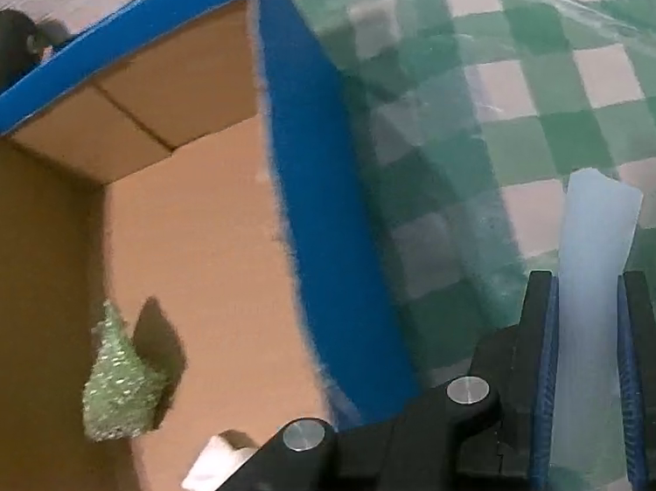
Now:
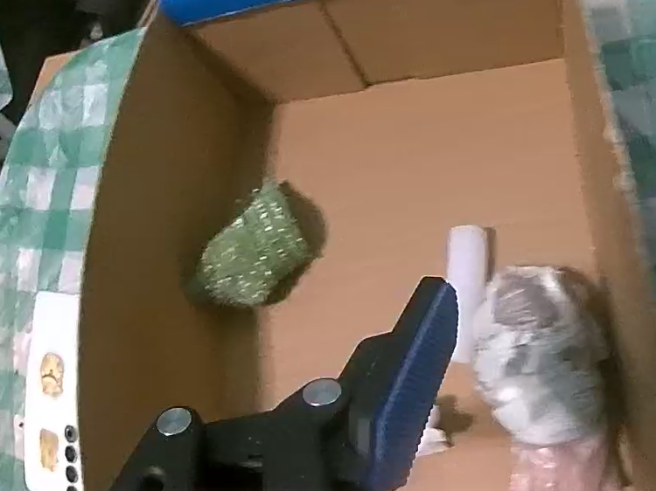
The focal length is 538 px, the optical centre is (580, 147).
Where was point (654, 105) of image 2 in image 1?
[424, 111]
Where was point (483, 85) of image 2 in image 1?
hidden
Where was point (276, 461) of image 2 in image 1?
on the gripper
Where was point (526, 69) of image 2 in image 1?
hidden
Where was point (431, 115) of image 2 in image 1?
[225, 168]
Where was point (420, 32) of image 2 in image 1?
[189, 90]
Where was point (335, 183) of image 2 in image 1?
[156, 254]
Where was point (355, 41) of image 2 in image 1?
[139, 113]
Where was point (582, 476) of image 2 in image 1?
out of view
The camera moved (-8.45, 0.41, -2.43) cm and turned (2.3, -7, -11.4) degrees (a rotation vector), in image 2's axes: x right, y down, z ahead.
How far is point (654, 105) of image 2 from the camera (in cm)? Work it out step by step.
Match in image 1: (424, 111)
Lens distortion: small
Corrected for the turn = (424, 111) rotated by (-2.3, 7, 11.4) degrees = (501, 110)
Shift in x = 501 − 654 = -153 px
Pixels from centre = 501 − 580 = -79 px
Depth = (focal length × move right − pixels from centre × move ahead) / shift = (538 × (-8.45) − (-79) × (-2.43)) / (-153) = (-4546.1 − 191.97) / (-153) = -4738.07 / (-153) = 31.0 cm
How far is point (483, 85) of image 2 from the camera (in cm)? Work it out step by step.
Match in image 1: hidden, so can't triangulate
Depth ≈ 32.0 cm
